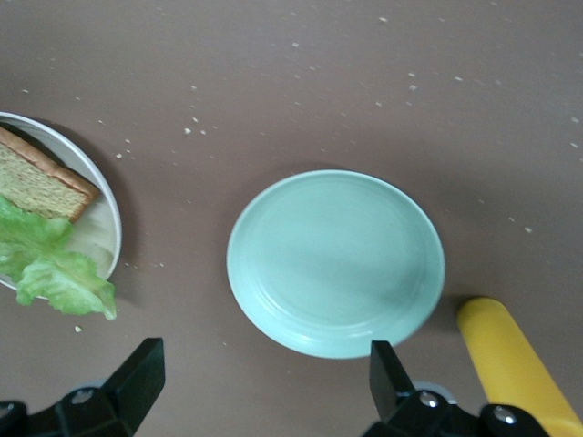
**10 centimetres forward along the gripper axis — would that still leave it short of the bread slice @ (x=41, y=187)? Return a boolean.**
true

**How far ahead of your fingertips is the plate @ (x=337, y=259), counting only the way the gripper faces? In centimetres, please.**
About 18.0 centimetres.

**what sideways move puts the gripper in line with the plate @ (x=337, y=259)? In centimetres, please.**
My estimate is 5.5 centimetres right.

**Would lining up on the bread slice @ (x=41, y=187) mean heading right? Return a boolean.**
false

